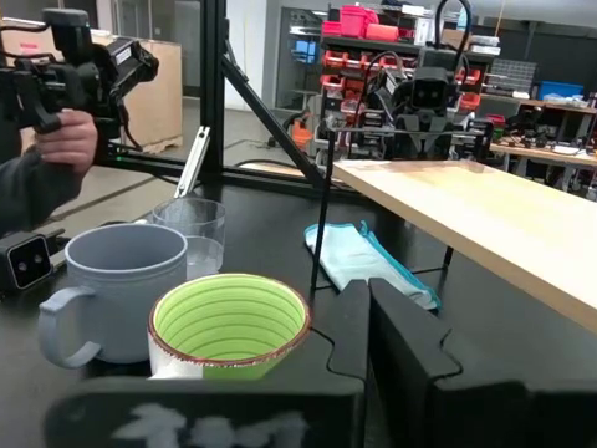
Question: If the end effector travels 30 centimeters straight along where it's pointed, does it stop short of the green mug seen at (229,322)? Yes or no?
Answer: No.

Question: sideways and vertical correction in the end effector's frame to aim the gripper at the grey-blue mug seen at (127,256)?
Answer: The gripper should go 18.2 centimeters to the left and 9.2 centimeters down.

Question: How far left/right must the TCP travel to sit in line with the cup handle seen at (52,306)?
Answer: Maybe 18.5 centimeters to the left.

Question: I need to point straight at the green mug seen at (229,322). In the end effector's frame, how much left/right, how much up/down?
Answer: To center the green mug seen at (229,322) on the tool axis, the gripper moves 7.5 centimeters to the left and 9.8 centimeters down.

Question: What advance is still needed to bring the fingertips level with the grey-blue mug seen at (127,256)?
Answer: I'd say 22.0 centimeters.

